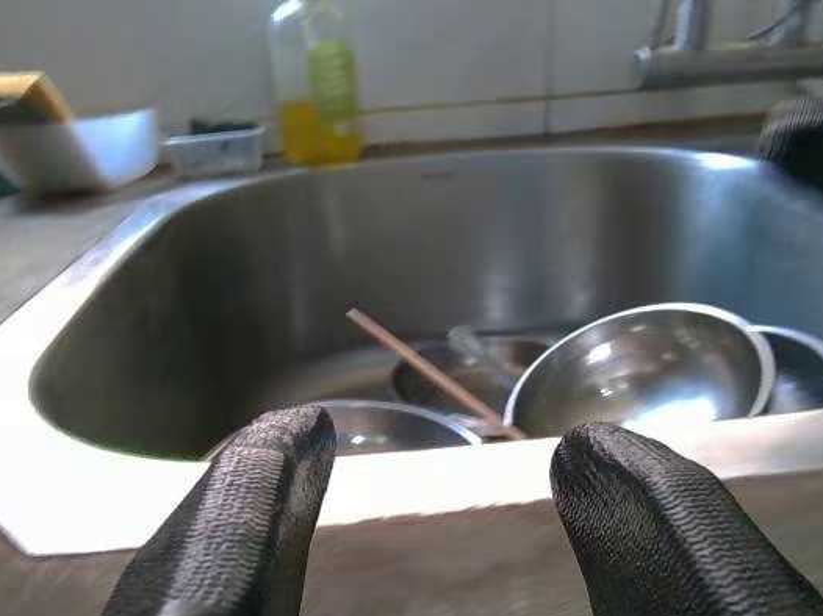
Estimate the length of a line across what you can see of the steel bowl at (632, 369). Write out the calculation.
Actual size ≈ 14.5 cm
Edges: (515, 387), (770, 350)
Size in pixels = √((770 - 515)² + (387 - 350)²) = 258 px
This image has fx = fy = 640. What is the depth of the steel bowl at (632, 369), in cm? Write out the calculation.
Distance = focal length · actual size / size in pixels = 640 · 14.5 / 258 = 36.0 cm
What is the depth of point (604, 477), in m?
0.088
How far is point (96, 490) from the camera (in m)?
0.154
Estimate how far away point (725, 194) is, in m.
0.490
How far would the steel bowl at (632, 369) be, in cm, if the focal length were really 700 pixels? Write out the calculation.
Distance = focal length · actual size / size in pixels = 700 · 14.5 / 258 = 39.3 cm
